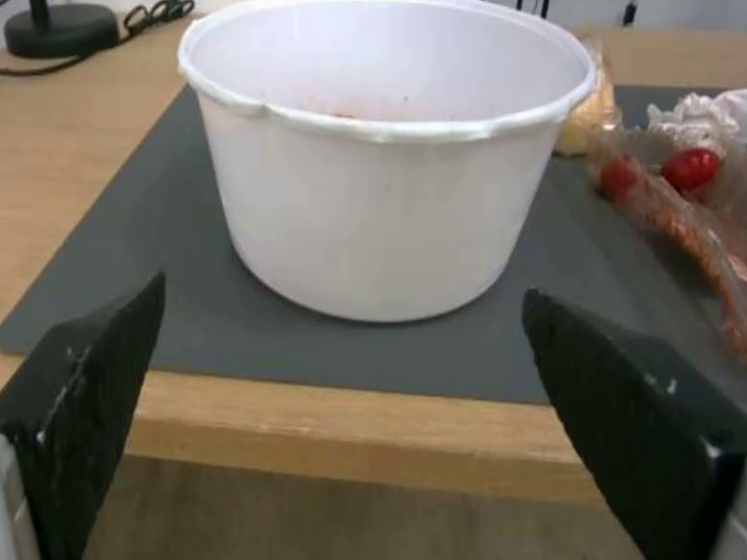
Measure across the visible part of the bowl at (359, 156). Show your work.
Physical size ≈ 17.1 cm
Opposite edges: (211, 156), (550, 156)
Size in pixels = 550 - 211 = 339 px
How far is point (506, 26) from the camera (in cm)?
30.6
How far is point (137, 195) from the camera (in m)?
0.345
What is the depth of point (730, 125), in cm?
36.7
